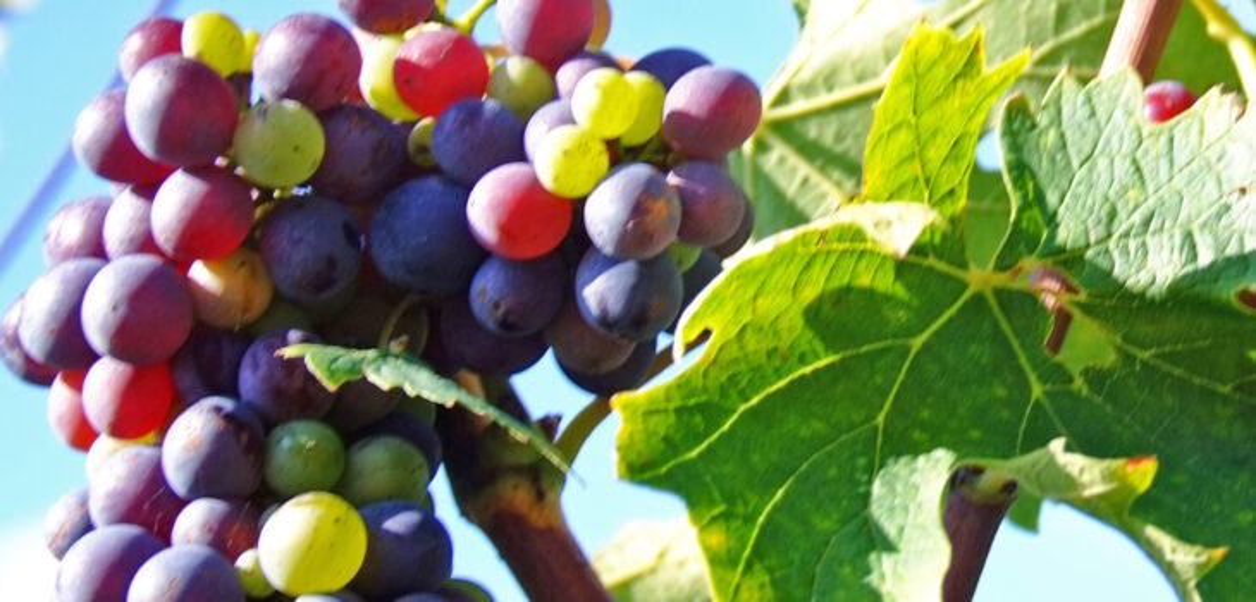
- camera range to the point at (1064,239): 387 mm
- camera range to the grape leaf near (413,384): 350 mm
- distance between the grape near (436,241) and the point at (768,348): 49 mm
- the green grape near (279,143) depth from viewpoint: 370 mm
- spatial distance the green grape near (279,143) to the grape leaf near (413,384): 44 mm
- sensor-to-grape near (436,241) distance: 370 mm
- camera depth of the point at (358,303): 385 mm
